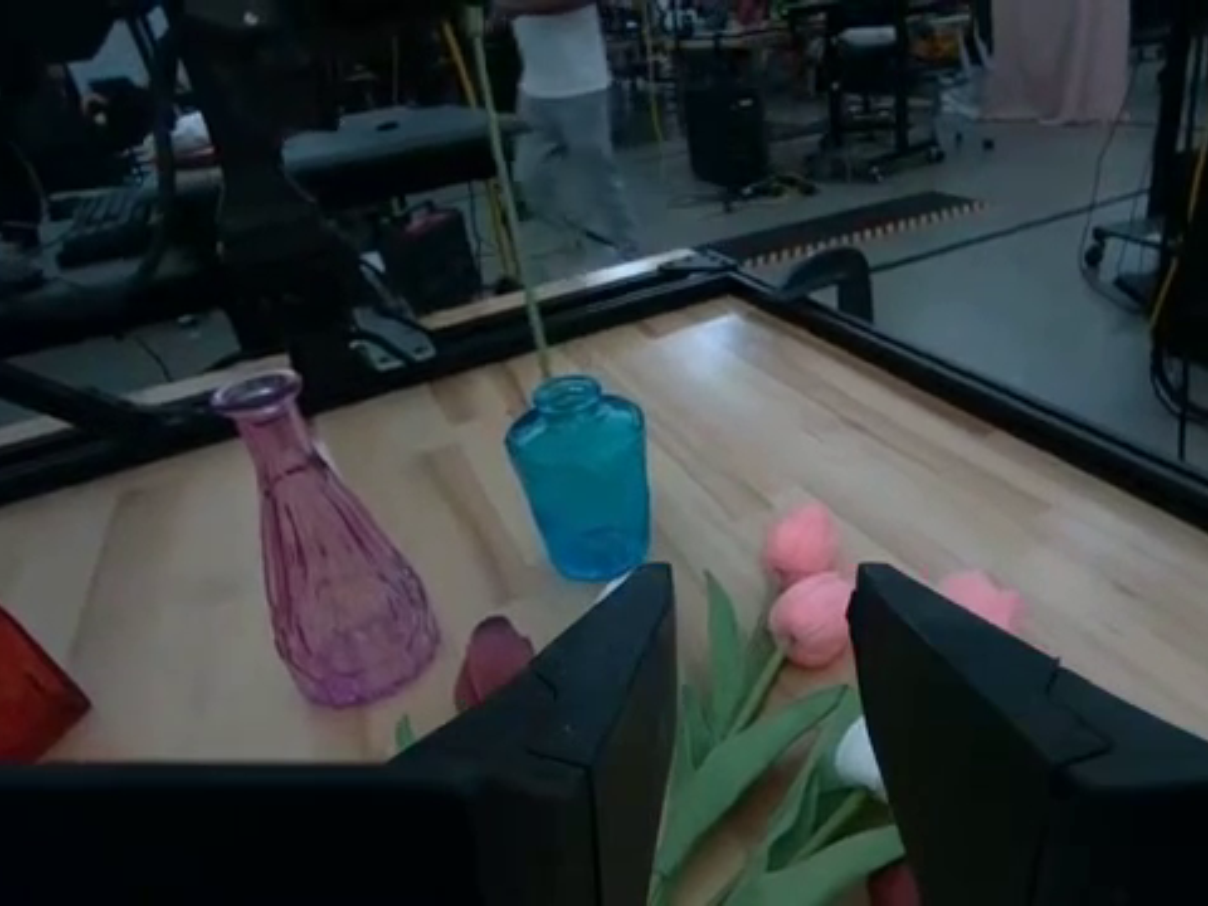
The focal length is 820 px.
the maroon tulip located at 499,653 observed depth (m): 0.332
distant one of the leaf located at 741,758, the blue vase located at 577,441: blue vase
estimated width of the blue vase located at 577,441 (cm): 5.9
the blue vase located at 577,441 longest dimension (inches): 4.1
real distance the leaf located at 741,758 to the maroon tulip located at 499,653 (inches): 4.3
